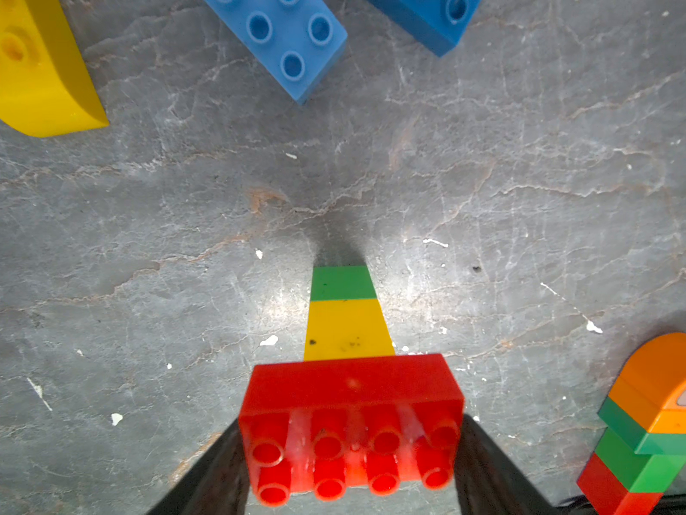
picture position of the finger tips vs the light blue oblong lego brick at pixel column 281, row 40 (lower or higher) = lower
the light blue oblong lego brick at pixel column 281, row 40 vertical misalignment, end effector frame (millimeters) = up: 110
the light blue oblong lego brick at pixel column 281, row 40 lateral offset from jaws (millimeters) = left: 28
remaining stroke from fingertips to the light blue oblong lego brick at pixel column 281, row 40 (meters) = 0.074
